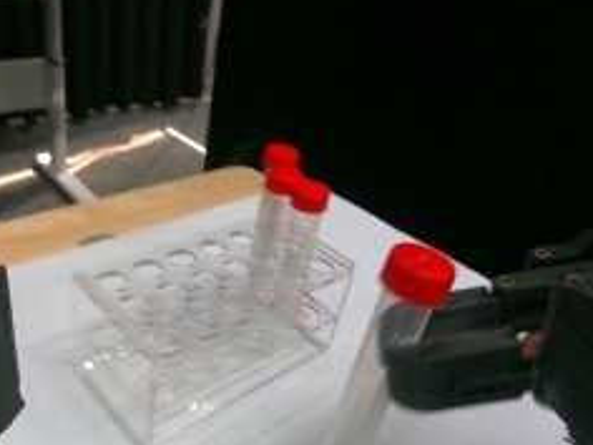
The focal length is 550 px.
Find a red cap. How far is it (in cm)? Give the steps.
Pixel: (418, 275)
Edges: (384, 262), (451, 285)
Apparent size = sqrt((451 - 384)^2 + (285 - 262)^2) = 71 px
True size: about 2.0 cm
Distance from the camera = focal length * true size / apparent size = 550 * 2.0 / 71 = 15.5 cm
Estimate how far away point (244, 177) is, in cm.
65.1
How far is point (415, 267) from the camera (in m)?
0.16
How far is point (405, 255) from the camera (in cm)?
16.6
